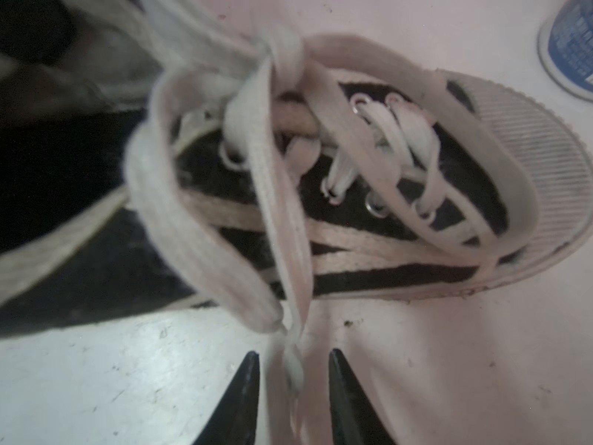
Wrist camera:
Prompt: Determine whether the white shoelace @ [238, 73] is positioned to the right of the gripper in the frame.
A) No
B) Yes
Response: A)

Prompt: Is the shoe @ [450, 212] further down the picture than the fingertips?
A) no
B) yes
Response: A)

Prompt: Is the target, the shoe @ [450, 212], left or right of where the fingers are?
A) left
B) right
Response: B)

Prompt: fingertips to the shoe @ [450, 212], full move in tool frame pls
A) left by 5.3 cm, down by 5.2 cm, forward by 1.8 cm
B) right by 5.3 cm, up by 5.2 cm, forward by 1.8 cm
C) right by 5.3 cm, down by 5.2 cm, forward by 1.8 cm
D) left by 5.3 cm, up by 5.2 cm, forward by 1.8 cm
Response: B)

